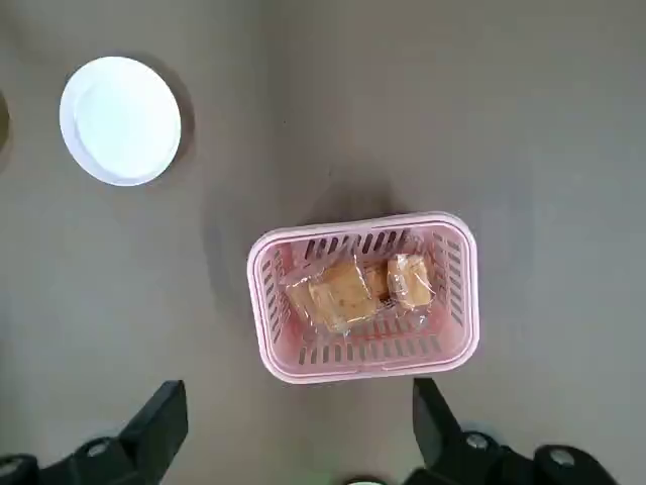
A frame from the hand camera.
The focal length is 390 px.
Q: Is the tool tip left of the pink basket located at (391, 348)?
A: Yes.
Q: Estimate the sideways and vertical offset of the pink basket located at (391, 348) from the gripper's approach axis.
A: To line the gripper up with the pink basket located at (391, 348) in its own frame, it should move 92 millimetres to the right and 115 millimetres down.
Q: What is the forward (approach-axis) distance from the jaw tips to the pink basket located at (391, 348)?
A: Depth-wise, along the approach, the pink basket located at (391, 348) lies in front of the fingers by 328 millimetres.
